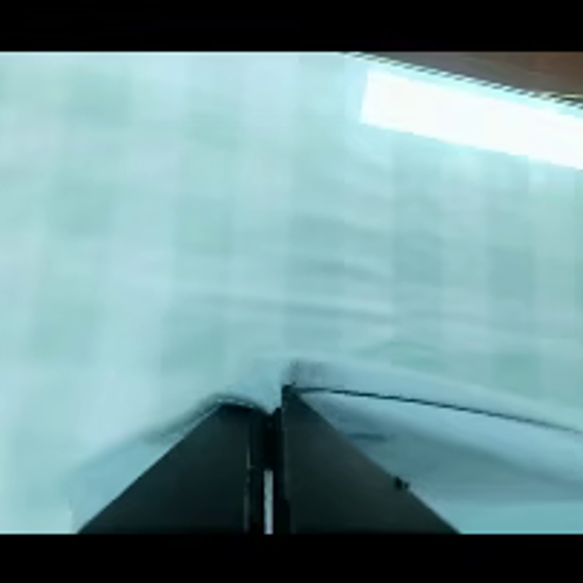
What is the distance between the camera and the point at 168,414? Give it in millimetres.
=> 407 mm.
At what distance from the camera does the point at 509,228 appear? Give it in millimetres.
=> 524 mm.
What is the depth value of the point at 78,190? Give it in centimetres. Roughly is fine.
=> 43 cm.
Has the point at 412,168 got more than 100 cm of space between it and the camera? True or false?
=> False.
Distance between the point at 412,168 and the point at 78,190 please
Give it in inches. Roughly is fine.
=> 9 in.
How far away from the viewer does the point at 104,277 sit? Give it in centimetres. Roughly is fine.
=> 42 cm.
